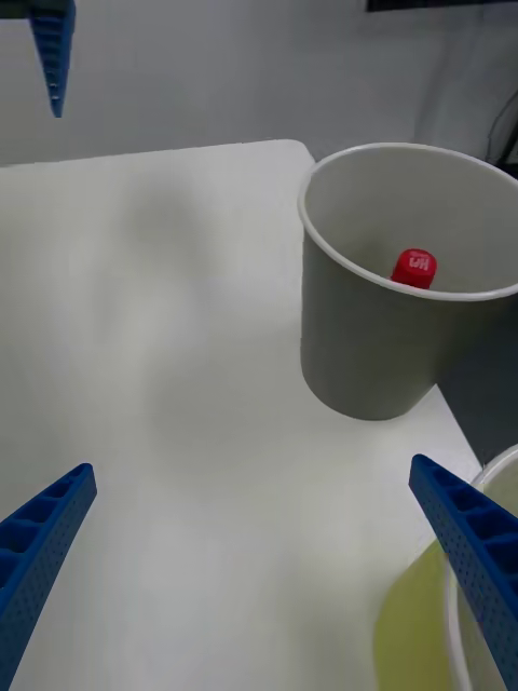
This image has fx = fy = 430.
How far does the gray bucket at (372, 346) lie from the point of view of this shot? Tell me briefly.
Depth: 35.9 cm.
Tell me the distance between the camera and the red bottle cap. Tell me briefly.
Roughly 32.5 cm.
